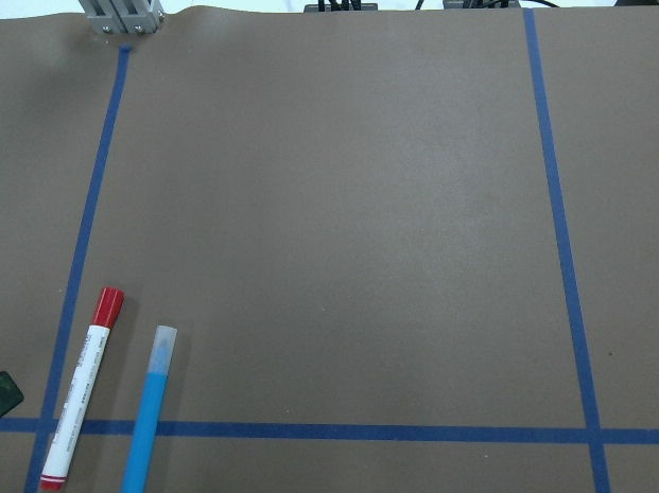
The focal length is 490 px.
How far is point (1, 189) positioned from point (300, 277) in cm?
28.5

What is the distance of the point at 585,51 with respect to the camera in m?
0.465

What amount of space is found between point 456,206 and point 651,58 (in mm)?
248

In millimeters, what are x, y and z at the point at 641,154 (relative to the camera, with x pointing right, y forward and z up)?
(270, 422, 80)

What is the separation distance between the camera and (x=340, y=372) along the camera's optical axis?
0.366 metres

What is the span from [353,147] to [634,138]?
24.6cm

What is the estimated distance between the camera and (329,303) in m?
0.386

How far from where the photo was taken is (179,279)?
0.400 m

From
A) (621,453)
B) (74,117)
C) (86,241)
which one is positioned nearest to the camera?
(621,453)

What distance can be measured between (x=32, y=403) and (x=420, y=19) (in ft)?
1.585

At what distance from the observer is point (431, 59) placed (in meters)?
0.469

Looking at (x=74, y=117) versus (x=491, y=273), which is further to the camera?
(x=74, y=117)

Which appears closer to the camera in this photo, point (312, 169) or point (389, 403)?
point (389, 403)

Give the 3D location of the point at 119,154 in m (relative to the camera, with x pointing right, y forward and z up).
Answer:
(-0.192, 0.447, 0.084)

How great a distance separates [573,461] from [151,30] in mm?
527

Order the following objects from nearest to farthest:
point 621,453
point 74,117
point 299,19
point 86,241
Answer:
point 621,453
point 86,241
point 74,117
point 299,19

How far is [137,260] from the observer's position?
0.408 metres

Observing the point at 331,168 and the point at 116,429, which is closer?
the point at 116,429

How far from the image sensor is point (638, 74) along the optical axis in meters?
0.452

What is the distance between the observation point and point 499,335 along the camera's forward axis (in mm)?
370

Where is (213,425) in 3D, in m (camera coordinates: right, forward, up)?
(-0.084, 0.357, -0.130)

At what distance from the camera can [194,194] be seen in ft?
1.404

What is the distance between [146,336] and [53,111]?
249mm
